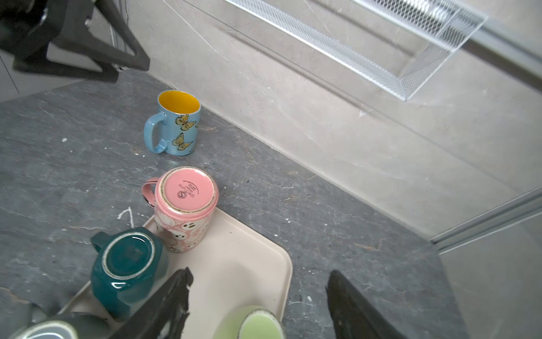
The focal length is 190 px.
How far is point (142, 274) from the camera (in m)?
0.199
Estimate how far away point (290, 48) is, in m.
0.478
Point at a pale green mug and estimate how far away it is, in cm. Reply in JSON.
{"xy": [249, 323], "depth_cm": 21.1}
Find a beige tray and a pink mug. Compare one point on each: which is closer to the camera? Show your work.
Beige tray: at (240, 266), depth ≈ 34.5 cm
Pink mug: at (183, 199), depth ≈ 26.3 cm
Compare the depths: 26.3 < 34.5
Closer: pink mug
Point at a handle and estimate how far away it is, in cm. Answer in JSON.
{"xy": [159, 117], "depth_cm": 36.8}
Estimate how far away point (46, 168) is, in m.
0.337
